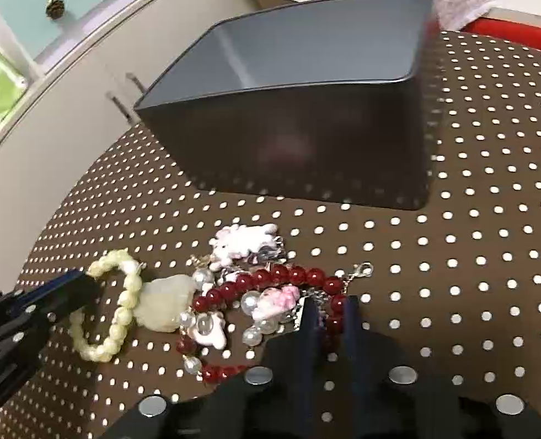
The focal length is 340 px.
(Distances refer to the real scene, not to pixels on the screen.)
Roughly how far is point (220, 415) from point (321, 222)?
0.367 feet

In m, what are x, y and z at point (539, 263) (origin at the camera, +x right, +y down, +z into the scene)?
(0.106, 0.017, 0.105)

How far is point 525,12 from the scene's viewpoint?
0.70m

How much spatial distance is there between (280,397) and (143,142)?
0.892ft

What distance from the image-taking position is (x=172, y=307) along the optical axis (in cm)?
15.7

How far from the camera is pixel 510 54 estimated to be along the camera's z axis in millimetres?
179

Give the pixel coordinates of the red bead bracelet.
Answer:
(280, 276)

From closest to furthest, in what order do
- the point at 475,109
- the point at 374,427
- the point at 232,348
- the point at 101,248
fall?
the point at 374,427
the point at 232,348
the point at 475,109
the point at 101,248

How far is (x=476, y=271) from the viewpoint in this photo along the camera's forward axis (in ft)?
0.38

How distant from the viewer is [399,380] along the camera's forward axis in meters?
0.07

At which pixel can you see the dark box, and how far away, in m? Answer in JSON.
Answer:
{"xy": [313, 128], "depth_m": 0.127}

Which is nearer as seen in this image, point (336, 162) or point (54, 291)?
point (336, 162)

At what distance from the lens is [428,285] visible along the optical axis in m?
0.12

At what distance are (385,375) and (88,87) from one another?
32.86 inches

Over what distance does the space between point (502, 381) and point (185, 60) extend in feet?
0.75

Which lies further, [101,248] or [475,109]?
[101,248]

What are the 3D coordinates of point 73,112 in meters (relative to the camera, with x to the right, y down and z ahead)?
(-0.465, -0.244, 0.667)

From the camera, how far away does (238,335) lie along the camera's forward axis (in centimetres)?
14.5

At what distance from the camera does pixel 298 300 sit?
13.6 cm
